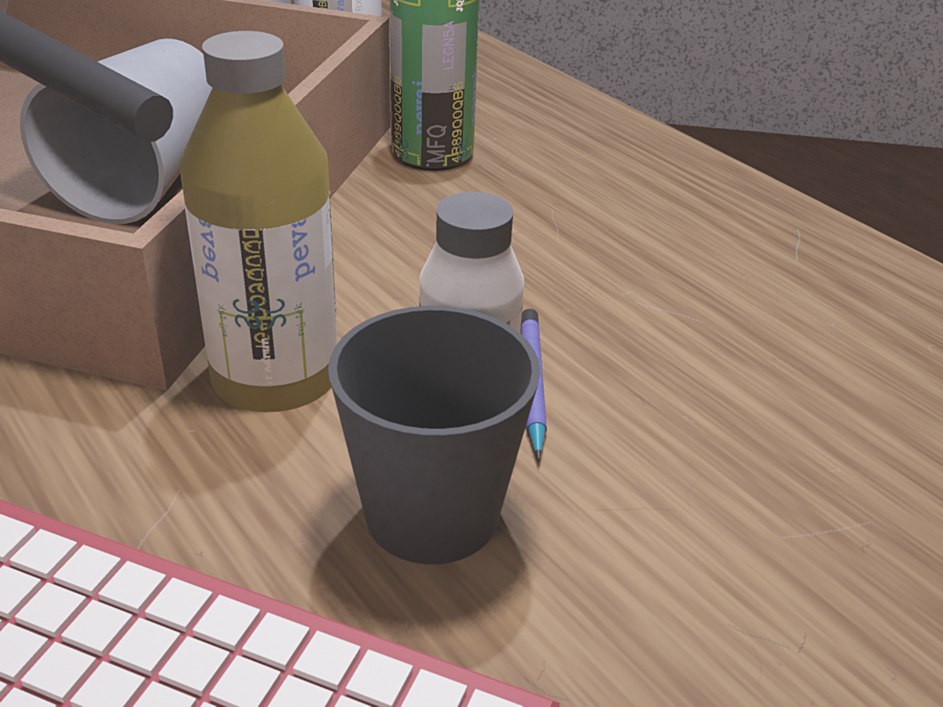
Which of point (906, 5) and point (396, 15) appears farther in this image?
point (906, 5)

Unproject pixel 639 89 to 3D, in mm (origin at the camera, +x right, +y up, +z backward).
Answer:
(471, 743, -2913)

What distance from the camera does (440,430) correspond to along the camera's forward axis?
1.120 feet

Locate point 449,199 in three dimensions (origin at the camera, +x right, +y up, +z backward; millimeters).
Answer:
(-9, 61, -410)

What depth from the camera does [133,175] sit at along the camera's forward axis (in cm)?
61.0

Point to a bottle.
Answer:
(259,231)

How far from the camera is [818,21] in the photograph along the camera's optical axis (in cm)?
273.9

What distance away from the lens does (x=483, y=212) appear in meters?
0.403

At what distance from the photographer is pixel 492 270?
404mm

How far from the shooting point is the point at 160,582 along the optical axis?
36.1 centimetres

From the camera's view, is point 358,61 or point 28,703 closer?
point 28,703

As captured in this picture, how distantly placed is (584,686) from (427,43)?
389 mm

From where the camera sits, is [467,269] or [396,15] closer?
[467,269]

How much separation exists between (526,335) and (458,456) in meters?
0.161

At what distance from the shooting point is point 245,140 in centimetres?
39.3

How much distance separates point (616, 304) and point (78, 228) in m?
0.264

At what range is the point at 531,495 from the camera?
42.6 cm

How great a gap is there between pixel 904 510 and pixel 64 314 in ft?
1.214
